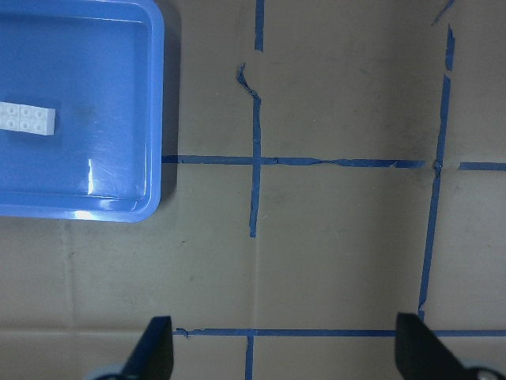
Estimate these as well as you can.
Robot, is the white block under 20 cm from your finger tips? No
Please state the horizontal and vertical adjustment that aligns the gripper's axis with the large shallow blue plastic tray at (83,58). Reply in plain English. 22.1 cm left and 19.0 cm up in the end effector's frame.
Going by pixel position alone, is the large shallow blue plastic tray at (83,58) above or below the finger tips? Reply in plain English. In the picture, the large shallow blue plastic tray at (83,58) is above the finger tips.
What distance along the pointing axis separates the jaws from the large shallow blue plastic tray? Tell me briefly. Roughly 30.1 cm.
